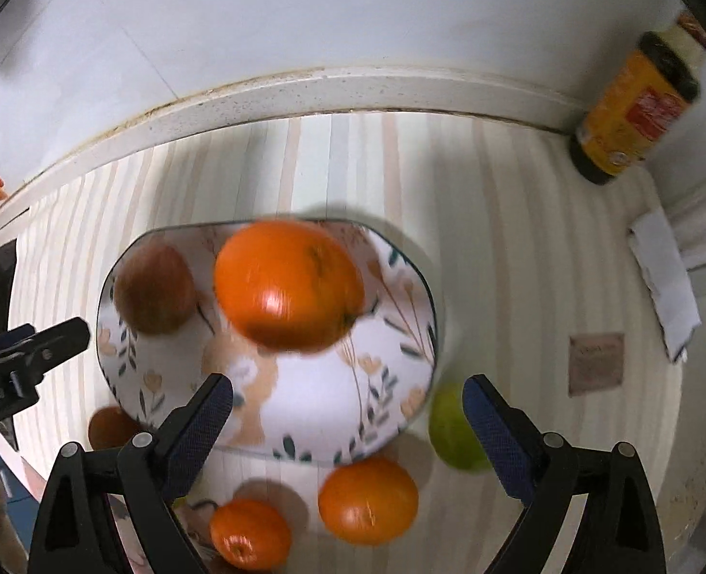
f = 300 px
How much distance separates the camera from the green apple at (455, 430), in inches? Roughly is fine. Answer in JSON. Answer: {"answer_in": 5}
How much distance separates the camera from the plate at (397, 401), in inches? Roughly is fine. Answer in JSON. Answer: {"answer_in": 7}
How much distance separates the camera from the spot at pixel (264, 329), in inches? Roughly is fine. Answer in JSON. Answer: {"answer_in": 5}
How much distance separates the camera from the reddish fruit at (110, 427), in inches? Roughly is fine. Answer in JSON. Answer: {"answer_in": 6}
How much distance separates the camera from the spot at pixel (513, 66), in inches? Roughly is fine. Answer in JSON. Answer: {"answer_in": 7}
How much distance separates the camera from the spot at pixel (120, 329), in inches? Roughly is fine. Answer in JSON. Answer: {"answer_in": 8}
